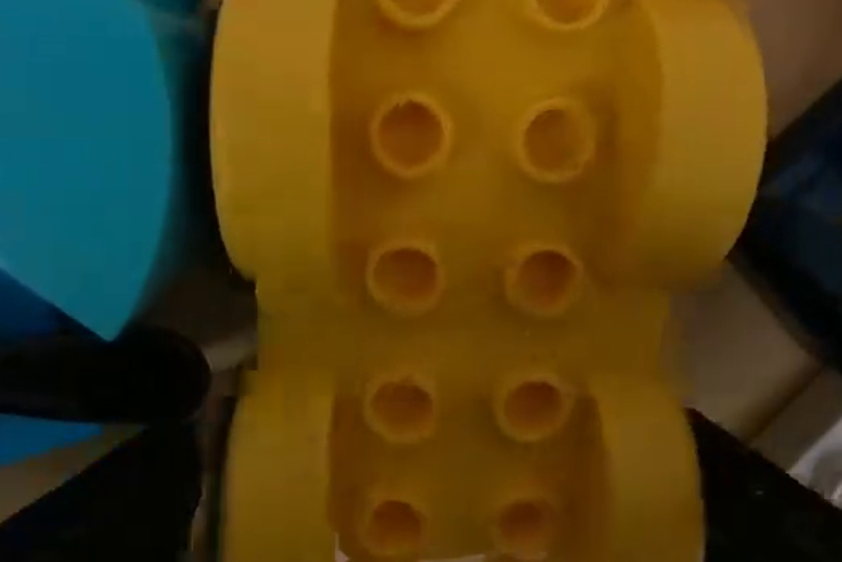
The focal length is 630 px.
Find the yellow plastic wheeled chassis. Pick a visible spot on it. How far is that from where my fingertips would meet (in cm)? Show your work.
Where the fingertips would meet: pixel (429, 450), depth ≈ 9.5 cm
Yellow plastic wheeled chassis: pixel (475, 206), depth ≈ 7.0 cm
Ahead = object depth - fingertip depth = 7.0 - 9.5 = -2.5 cm
Right of the fingertips ≈ 0.5 cm
Down from the fingertips ≈ -3.6 cm
Distance = √(ahead² + right² + down²) = √((-2.5)² + 0.5² + (-3.6)²) = 4.4 cm
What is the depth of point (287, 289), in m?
0.069
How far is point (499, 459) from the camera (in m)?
0.076
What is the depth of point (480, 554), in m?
0.078
